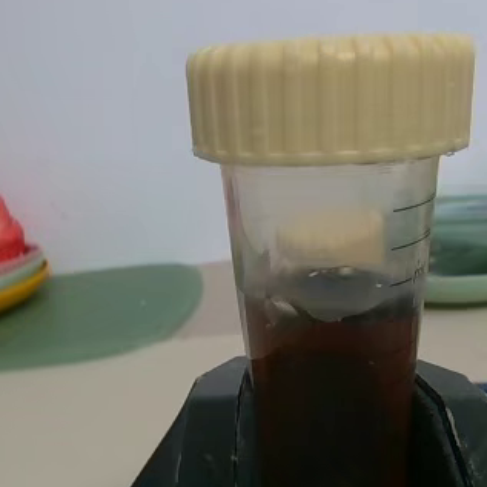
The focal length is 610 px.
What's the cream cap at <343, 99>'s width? 1.2 centimeters
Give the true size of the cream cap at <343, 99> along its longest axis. 3.1 centimeters
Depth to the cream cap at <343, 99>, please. 6.1 centimeters
